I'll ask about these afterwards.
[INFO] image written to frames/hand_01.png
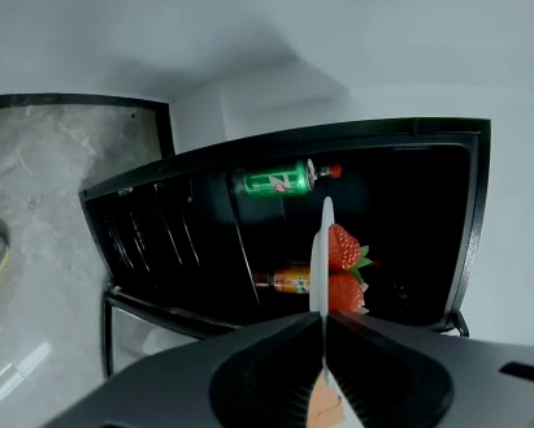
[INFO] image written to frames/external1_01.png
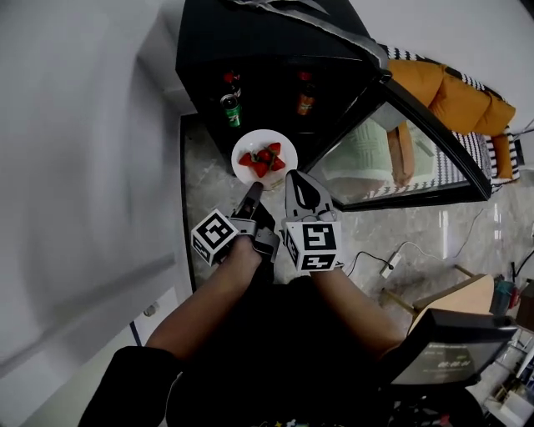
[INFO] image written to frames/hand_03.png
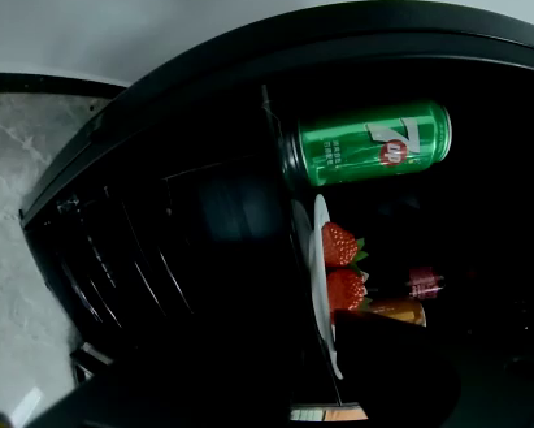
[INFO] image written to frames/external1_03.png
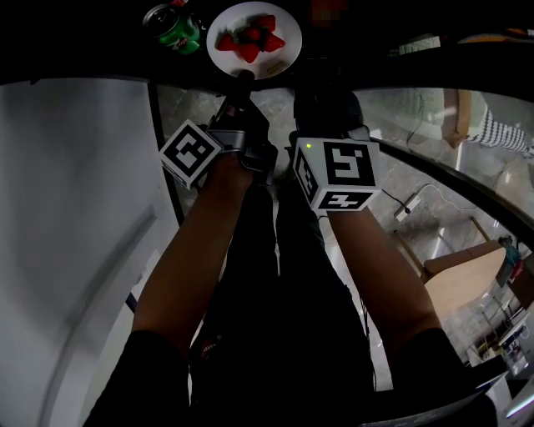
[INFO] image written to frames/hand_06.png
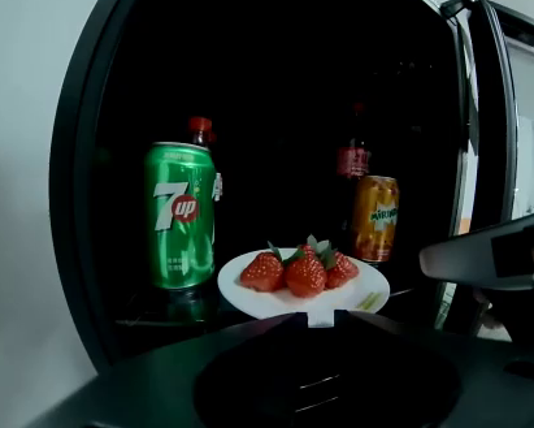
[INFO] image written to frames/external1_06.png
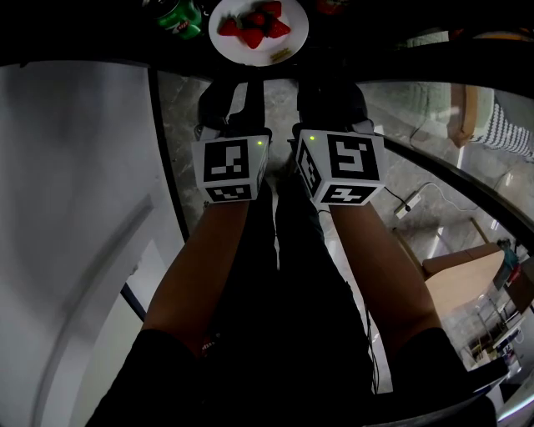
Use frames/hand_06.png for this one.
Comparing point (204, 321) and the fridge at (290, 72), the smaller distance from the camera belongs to point (204, 321).
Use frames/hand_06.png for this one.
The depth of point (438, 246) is 3.3 inches.
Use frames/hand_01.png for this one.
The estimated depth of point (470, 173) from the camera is 6.2 inches.
